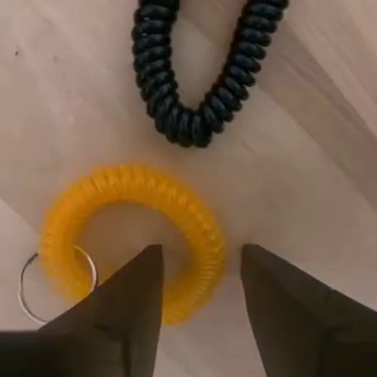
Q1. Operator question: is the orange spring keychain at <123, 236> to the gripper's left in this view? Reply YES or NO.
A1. YES

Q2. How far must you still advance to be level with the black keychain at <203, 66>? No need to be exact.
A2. 2 cm

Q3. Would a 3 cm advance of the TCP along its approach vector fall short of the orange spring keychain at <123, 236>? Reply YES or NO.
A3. NO

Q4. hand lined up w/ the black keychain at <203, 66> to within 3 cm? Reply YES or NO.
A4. NO

